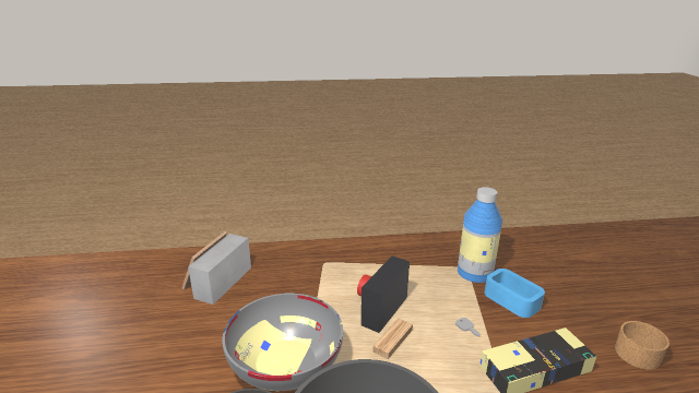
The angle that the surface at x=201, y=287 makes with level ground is 90°.
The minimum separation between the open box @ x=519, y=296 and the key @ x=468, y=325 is 3 inches.
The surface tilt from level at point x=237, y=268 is 90°.
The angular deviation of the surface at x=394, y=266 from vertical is 89°.
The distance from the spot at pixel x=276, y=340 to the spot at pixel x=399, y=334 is 7 inches.
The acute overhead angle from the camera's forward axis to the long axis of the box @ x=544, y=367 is 70°.
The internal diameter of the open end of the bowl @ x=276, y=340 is 6 inches.
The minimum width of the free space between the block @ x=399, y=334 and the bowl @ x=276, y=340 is 2 inches.
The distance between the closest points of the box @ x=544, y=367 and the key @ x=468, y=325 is 2 inches.
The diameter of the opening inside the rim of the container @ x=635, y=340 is 2 inches.
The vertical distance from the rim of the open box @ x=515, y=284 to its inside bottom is 1 inch.
